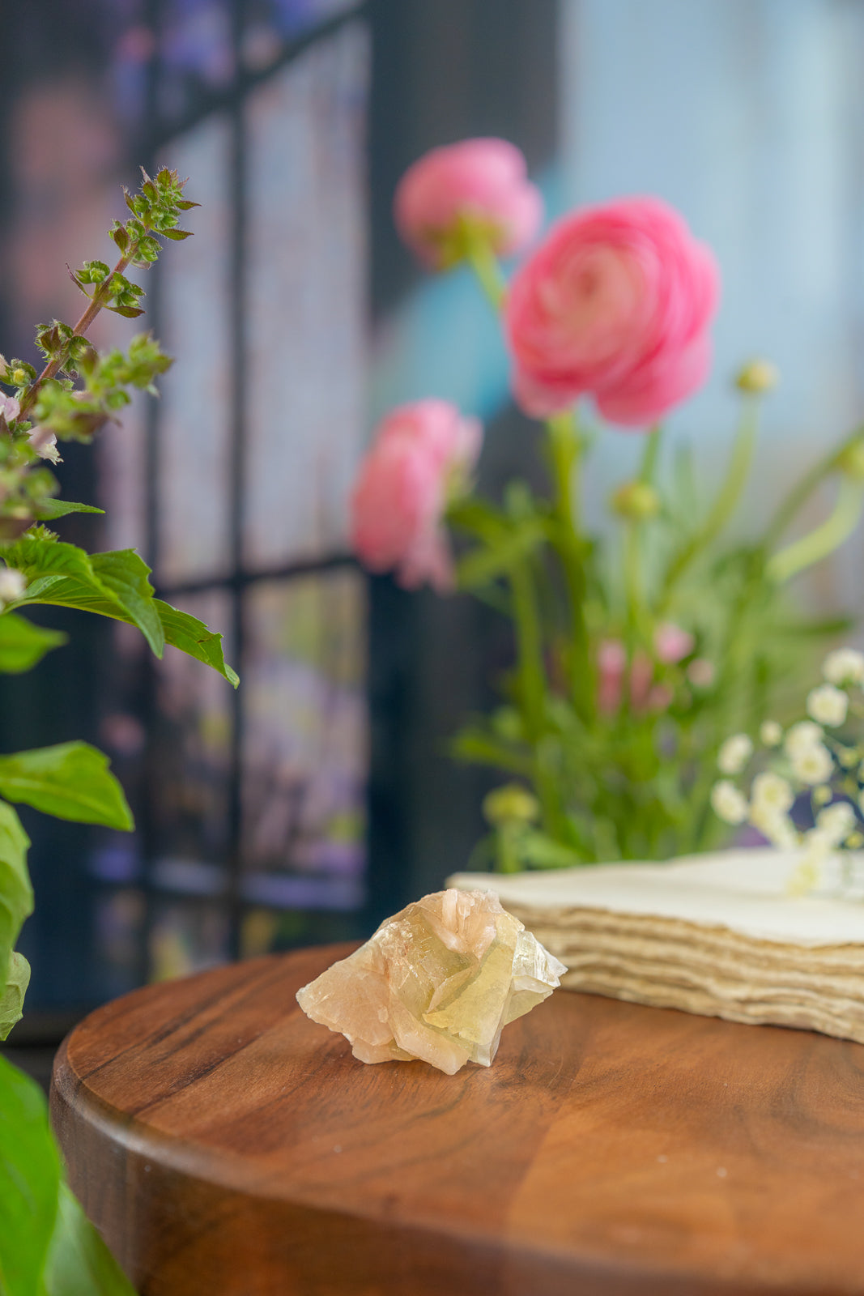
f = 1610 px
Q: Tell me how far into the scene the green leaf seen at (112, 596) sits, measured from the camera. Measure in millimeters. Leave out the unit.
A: 220
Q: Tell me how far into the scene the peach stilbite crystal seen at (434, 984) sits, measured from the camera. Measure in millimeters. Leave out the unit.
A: 257
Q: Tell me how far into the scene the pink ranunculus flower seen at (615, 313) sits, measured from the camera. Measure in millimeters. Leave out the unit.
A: 458
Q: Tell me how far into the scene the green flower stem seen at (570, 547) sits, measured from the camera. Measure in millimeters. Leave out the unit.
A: 519
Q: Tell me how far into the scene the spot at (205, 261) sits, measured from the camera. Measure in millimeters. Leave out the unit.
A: 630
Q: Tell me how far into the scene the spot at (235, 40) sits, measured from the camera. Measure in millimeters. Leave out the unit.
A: 635
